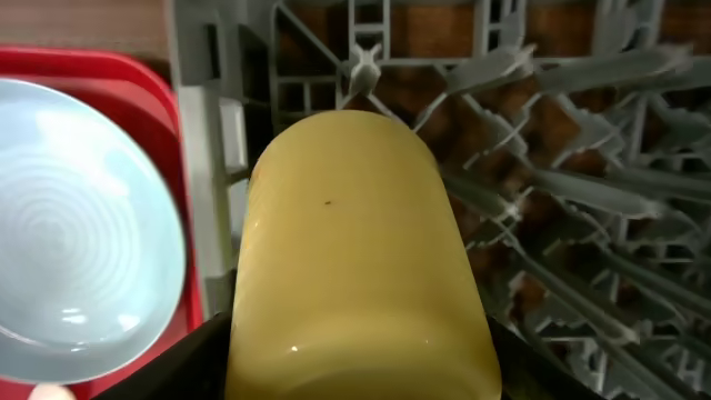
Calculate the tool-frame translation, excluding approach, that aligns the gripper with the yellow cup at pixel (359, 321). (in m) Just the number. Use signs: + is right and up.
[0.002, 0.025]
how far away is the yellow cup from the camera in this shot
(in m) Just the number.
0.064
